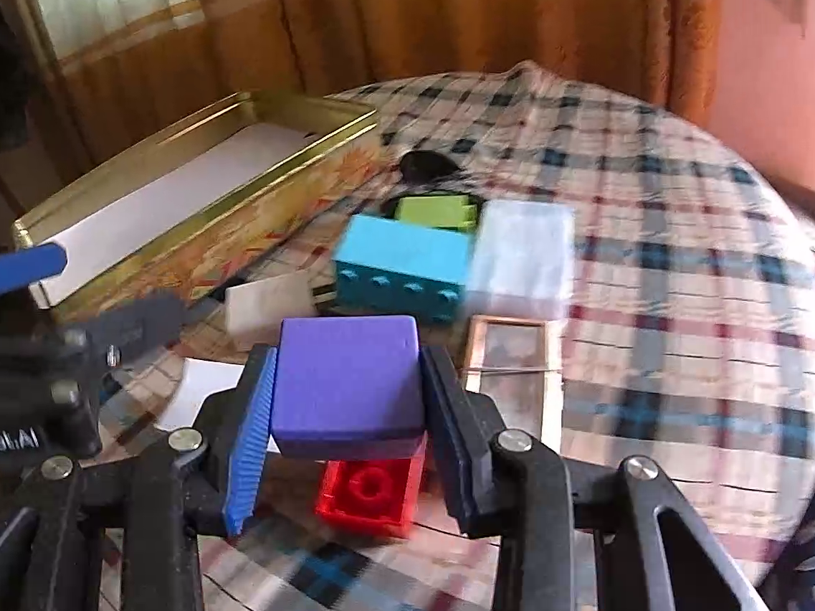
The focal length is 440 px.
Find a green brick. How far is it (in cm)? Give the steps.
Pixel: (437, 207)
Opposite edges: (397, 204), (477, 216)
Apparent size = √((477 − 397)² + (216 − 204)²) = 81 px
Actual size ≈ 4.7 cm
Depth = focal length × actual size ÷ apparent size = 440 × 4.7 ÷ 81 = 25.5 cm
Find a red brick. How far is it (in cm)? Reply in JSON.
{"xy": [369, 490], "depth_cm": 13.7}
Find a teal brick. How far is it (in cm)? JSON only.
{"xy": [401, 268], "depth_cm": 20.4}
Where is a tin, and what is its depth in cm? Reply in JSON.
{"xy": [211, 221], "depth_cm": 25.2}
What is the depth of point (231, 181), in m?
0.375
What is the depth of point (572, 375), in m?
0.172
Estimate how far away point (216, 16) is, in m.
0.750
